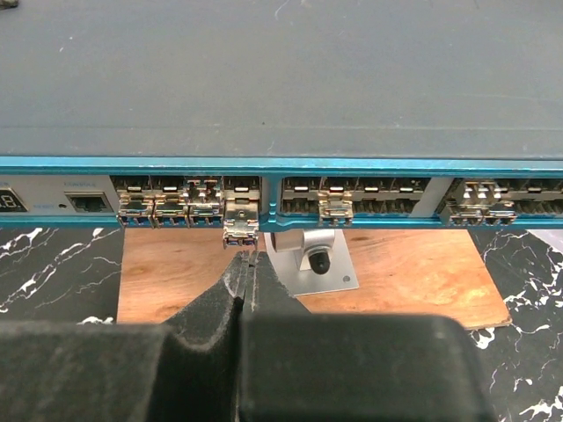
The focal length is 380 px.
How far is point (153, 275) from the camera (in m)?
0.435
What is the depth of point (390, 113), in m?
0.154
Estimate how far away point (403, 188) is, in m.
0.154
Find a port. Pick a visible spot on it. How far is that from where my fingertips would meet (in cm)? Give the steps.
Where the fingertips would meet: pixel (249, 260), depth ≈ 14.9 cm
Port: pixel (89, 201), depth ≈ 15.7 cm
Ahead = object depth - fingertip depth = 15.7 - 14.9 = 0.8 cm
Right of the fingertips ≈ -6.7 cm
Down from the fingertips ≈ -2.3 cm
Distance = √(ahead² + right² + down²) = √(0.8² + (-6.7)² + (-2.3)²) = 7.1 cm
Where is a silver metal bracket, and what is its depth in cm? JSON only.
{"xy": [293, 245], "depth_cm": 40.2}
